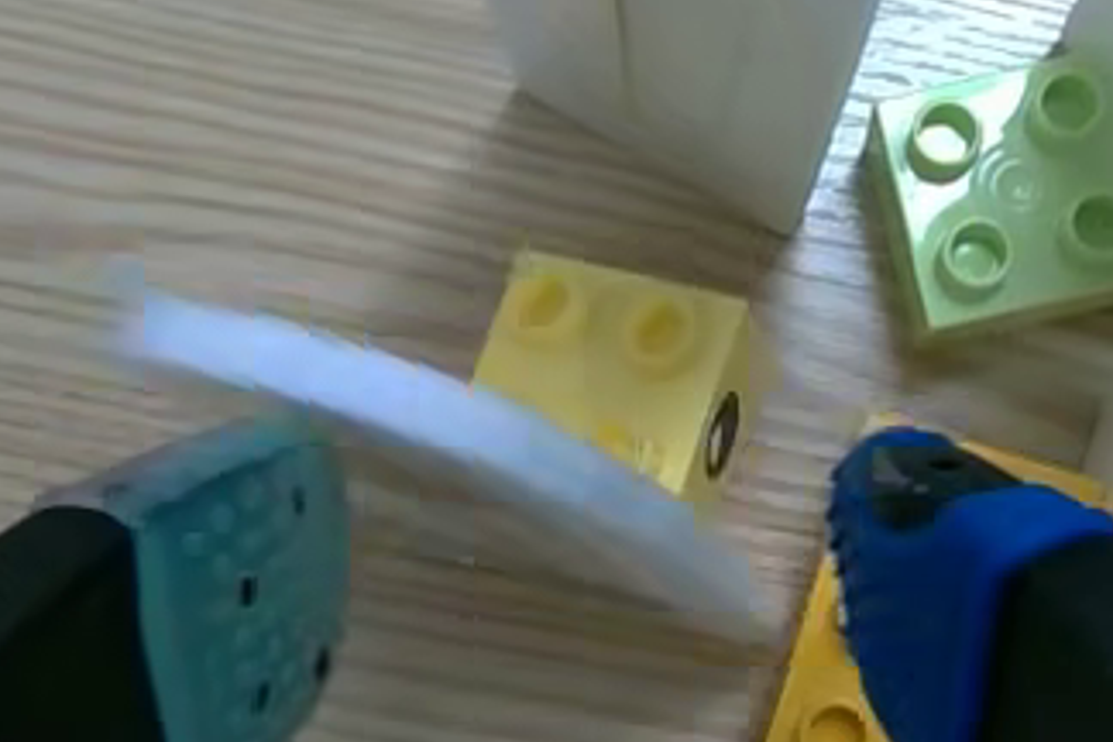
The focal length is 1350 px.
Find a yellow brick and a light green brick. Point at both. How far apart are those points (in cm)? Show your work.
Yellow brick: at (644, 362), depth ≈ 16.8 cm
Light green brick: at (1004, 173), depth ≈ 17.8 cm
Gap in the image plane ≈ 5.4 cm
Depth gap = 17.8 - 16.8 = 1.0 cm
Straight-line distance = √(gap in the image plane² + depth gap²) = √(5.4² + 1.0²) = 5.5 cm
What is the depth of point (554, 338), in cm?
17.0
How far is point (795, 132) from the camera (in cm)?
16.6
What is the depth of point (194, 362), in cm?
12.8
